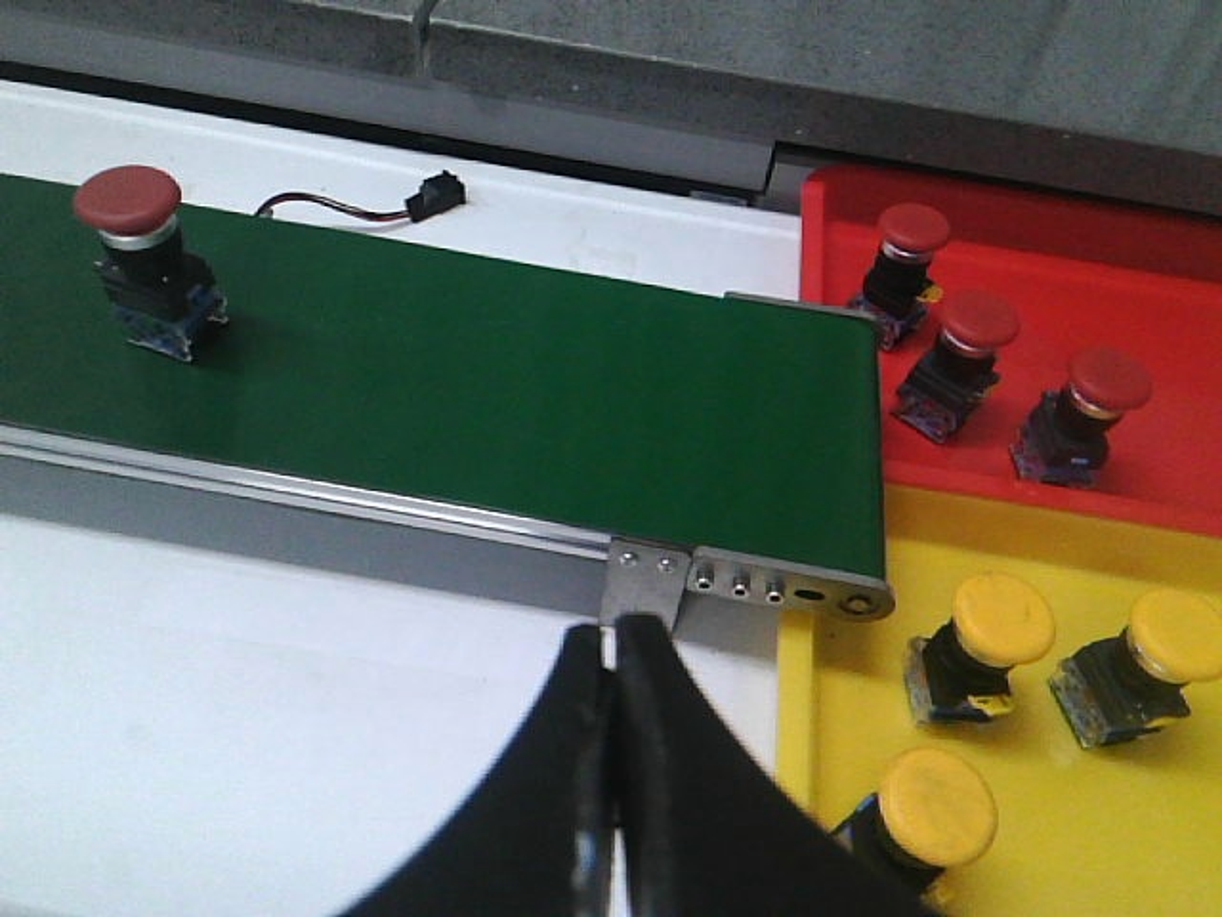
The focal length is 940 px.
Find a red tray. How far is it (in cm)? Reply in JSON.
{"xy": [1093, 272], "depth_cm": 60.4}
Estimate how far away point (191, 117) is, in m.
0.641
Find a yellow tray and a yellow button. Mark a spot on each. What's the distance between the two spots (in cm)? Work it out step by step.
Yellow tray: pixel (1110, 831), depth ≈ 38.1 cm
Yellow button: pixel (936, 801), depth ≈ 30.8 cm
Difference across the image ≈ 10.3 cm
Depth difference = 38.1 - 30.8 = 7.3 cm
Straight-line distance = sqrt(difference across the image^2 + depth difference^2) = sqrt(10.3^2 + 7.3^2) = 12.6 cm
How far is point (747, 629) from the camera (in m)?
0.430
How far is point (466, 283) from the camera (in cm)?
45.5
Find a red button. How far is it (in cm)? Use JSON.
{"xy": [128, 199], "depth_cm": 36.1}
